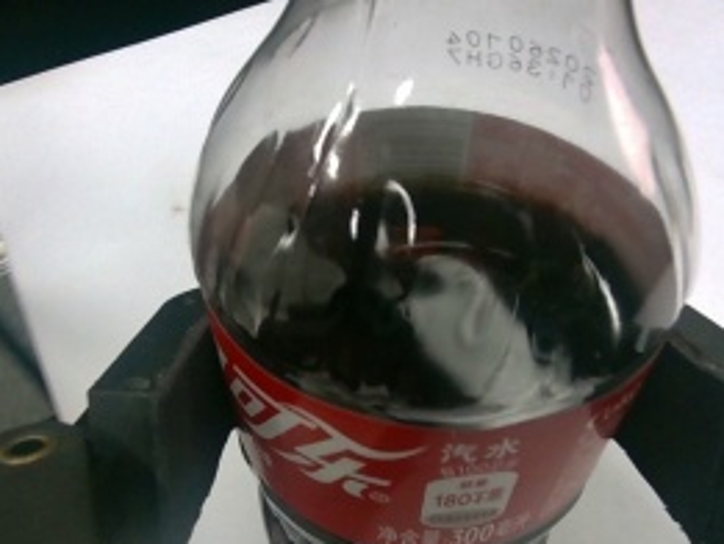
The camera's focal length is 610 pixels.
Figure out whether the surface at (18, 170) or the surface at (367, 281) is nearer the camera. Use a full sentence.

Between the surface at (367, 281) and the surface at (18, 170), the lens is nearest to the surface at (367, 281).

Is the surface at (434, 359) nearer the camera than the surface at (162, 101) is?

yes

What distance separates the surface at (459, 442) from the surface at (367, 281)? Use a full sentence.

The segment joining the surface at (459, 442) and the surface at (367, 281) has a length of 2.0 centimetres.

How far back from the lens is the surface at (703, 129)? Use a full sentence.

The image puts the surface at (703, 129) at a depth of 32.6 centimetres.

